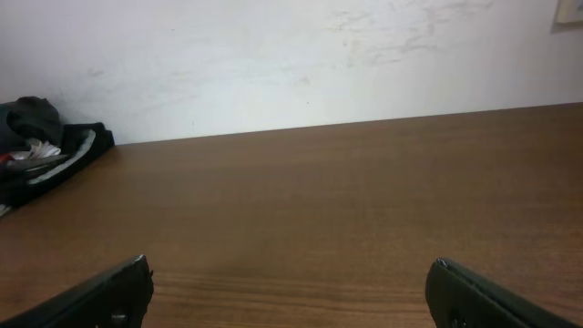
When the spot at pixel 501,63 and the spot at pixel 139,87 are compared by camera distance, the farther is the spot at pixel 139,87.
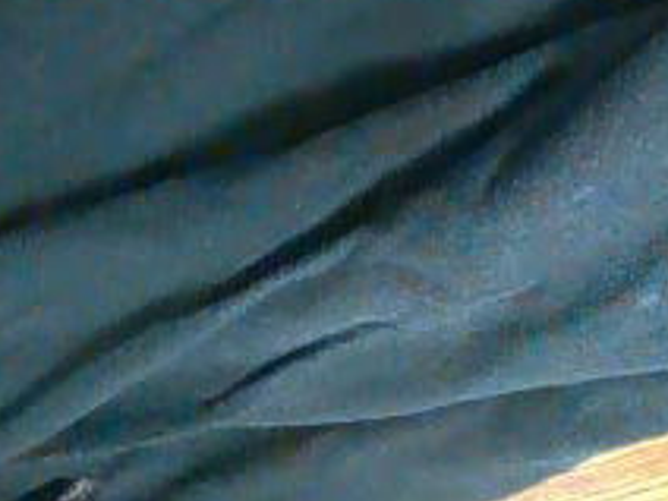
When the spot at pixel 228,370 and the spot at pixel 17,461 are compared by camera distance, the farther is the spot at pixel 17,461.
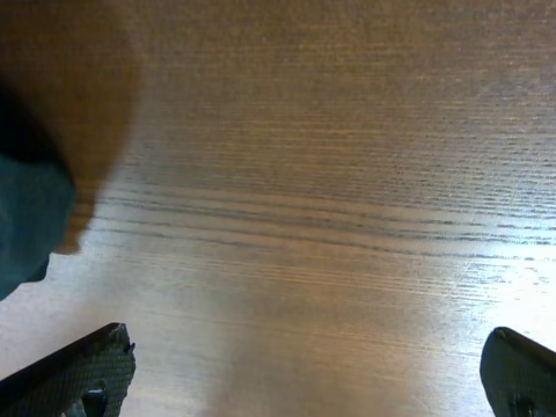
When the spot at pixel 491,31 and the spot at pixel 112,85 are compared by camera distance, the farther is the spot at pixel 112,85.
